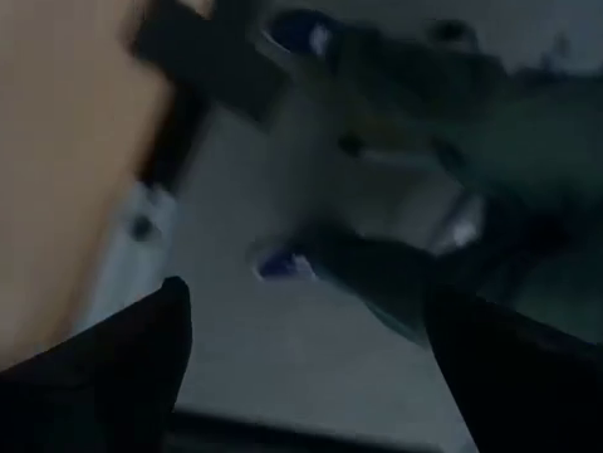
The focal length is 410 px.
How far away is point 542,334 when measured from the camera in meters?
0.077

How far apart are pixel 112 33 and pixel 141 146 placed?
0.147ft

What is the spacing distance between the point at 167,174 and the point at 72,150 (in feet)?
0.131

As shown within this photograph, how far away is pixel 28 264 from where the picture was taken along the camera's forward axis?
173mm

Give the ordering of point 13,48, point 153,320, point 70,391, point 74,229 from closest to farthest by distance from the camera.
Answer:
point 70,391
point 153,320
point 13,48
point 74,229

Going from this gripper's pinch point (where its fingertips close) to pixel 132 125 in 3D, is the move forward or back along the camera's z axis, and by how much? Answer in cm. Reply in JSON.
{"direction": "forward", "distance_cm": 5.7}

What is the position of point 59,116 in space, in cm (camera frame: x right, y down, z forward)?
(-9.6, -4.4, 15.6)

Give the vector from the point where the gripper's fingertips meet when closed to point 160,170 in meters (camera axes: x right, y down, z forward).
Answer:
(-0.067, -0.045, 0.070)

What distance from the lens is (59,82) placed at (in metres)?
0.151

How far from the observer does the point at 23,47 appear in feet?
0.468

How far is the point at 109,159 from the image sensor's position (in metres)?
0.169

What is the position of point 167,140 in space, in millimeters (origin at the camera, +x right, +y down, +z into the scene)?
(-59, -38, 175)

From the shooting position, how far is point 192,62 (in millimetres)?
161

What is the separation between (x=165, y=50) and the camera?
0.511ft

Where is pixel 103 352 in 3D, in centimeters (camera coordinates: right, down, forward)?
(-3.1, 2.0, 6.2)

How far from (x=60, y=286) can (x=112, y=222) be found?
0.133 feet

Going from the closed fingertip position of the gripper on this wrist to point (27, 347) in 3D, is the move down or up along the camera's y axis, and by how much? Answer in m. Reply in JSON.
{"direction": "down", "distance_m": 0.039}

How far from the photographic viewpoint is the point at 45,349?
19.1 cm

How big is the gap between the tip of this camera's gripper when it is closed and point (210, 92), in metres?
0.106

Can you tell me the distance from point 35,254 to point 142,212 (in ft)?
0.168

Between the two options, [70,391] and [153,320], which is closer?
[70,391]

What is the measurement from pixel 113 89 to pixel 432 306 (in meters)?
0.143

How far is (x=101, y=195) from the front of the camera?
6.84 inches

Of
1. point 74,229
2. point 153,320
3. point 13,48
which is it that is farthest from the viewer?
point 74,229

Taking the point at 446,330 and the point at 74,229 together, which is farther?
the point at 74,229

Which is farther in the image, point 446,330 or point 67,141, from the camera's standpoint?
point 67,141
